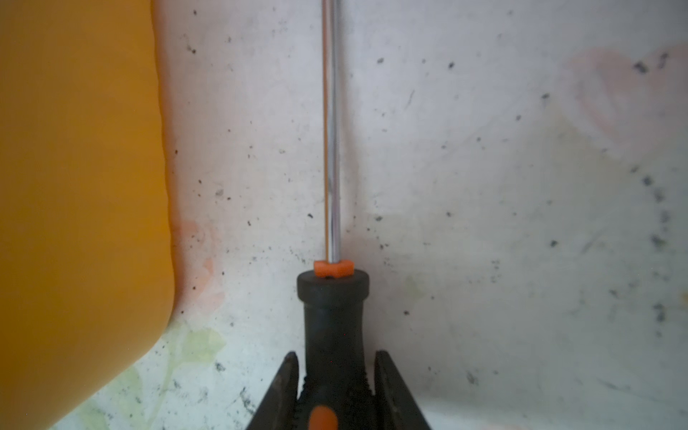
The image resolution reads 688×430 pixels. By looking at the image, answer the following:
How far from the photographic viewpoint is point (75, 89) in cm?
7.1

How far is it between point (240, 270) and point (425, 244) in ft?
0.26

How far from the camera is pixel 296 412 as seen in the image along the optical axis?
79 millimetres

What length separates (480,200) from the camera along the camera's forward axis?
0.280 feet

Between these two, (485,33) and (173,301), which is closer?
(485,33)

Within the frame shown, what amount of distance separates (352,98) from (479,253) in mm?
71

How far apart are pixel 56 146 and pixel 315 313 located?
0.09 meters

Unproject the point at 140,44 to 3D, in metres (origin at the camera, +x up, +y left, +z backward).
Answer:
(0.066, 0.077, -0.094)

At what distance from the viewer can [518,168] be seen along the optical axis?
0.08 m

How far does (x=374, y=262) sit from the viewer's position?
95 millimetres

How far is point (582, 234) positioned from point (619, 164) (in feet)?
0.07

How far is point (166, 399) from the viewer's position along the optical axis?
0.419 feet

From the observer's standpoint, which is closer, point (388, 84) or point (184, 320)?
point (388, 84)

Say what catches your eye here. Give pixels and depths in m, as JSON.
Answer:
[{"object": "bin", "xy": [74, 187], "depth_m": 0.071}]

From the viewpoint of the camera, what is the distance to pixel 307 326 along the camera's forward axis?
0.08 meters

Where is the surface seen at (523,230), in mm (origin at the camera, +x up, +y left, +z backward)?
(-2, -64, -84)

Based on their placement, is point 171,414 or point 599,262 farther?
point 171,414

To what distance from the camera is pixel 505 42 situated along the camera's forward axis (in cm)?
7.8
